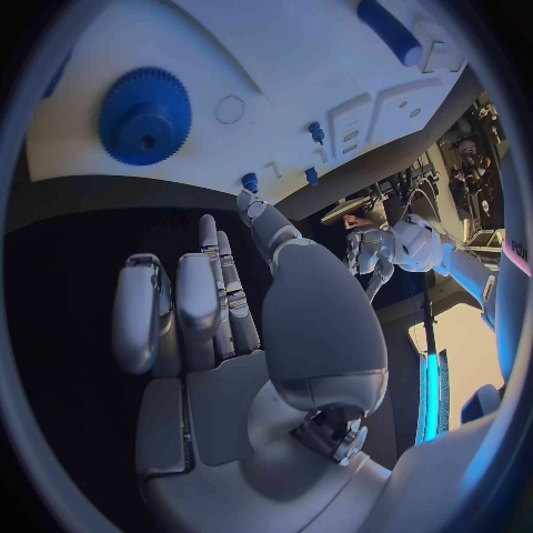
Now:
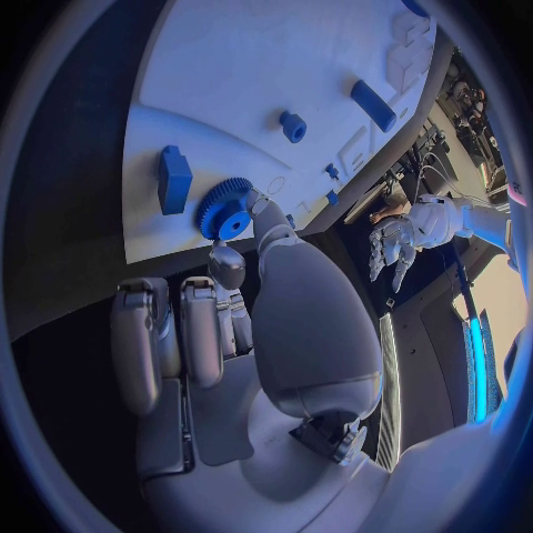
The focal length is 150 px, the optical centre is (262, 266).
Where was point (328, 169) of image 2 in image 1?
[312, 128]
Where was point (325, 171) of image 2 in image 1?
[308, 130]
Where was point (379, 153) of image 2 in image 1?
[375, 152]
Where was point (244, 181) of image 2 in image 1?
[173, 80]
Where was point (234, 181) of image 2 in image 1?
[156, 73]
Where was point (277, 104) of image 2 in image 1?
out of view
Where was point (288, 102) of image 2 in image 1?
out of view
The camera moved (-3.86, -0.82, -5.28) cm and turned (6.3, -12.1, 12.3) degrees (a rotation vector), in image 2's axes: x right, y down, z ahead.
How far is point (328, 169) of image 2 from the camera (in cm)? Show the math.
In image 1: (312, 128)
Lens distortion: too large to triangulate
Estimated depth ≈ 19.2 cm
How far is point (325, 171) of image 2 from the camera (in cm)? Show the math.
In image 1: (308, 130)
Lens distortion: too large to triangulate
Estimated depth ≈ 20.0 cm
